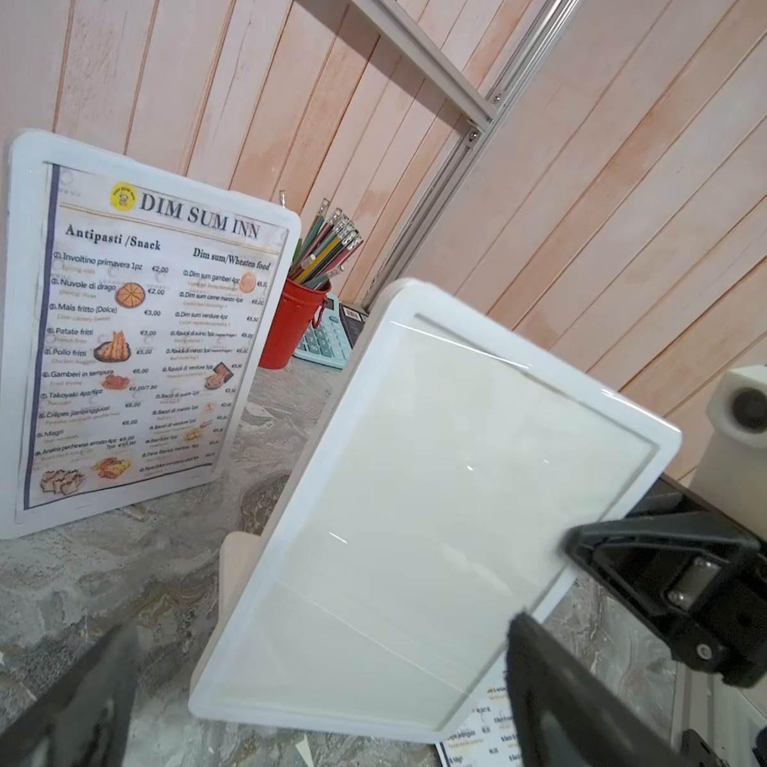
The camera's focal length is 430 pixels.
Would a rightward swipe starting at the calculator, as seen by the camera, head toward the DIM SUM INN menu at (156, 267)?
1. yes 2. no
2.
To keep a tool well away from the calculator, on which side of the DIM SUM INN menu should it wait, right or left in the image?
1. left 2. right
1.
